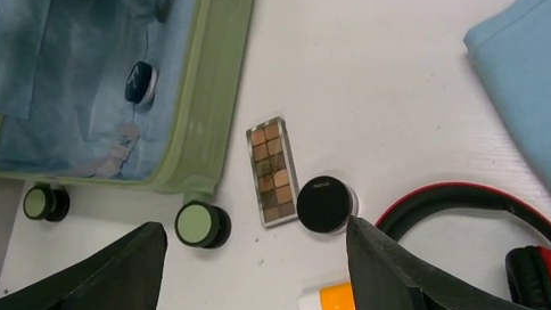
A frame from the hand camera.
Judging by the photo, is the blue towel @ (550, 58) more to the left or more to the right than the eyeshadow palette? Right
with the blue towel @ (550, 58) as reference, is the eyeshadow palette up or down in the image Down
